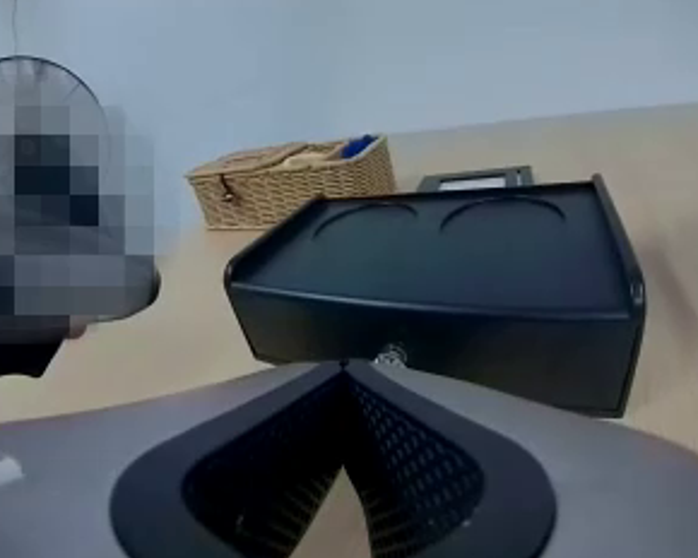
Pick the farther one: pixel (497,313) or pixel (480,116).
Pixel (480,116), it's more distant.
I'm wondering how far pixel (480,116) is from pixel (116,8). [cm]
153.1 cm or so.
Pixel (607,200) is how far from the camera? [cm]
Maybe 19.4 cm.
